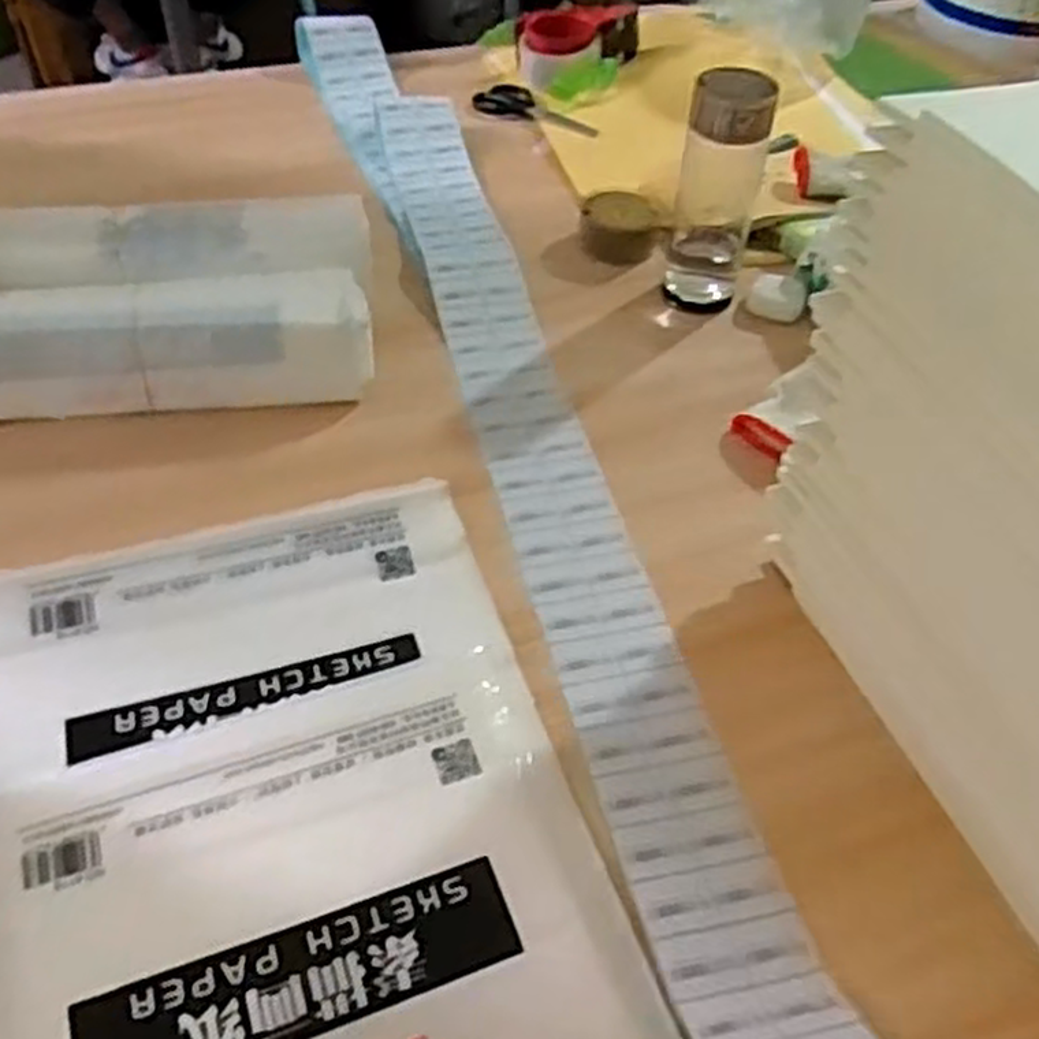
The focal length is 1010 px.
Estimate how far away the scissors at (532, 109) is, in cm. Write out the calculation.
Edge pixels: (472, 104), (598, 132)
Real span across the line of sight: about 14.4 cm
Span in pixels = sqrt((598 - 472)^2 + (132 - 104)^2) = 129 px
Depth = focal length * real span / span in pixels = 1010 * 14.4 / 129 = 112.7 cm
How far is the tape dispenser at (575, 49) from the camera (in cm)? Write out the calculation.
Edge pixels: (523, 16), (632, 16)
Real span across the line of sight: about 12.6 cm
Span in pixels = 632 - 523 = 109 px
Depth = focal length * real span / span in pixels = 1010 * 12.6 / 109 = 116.8 cm
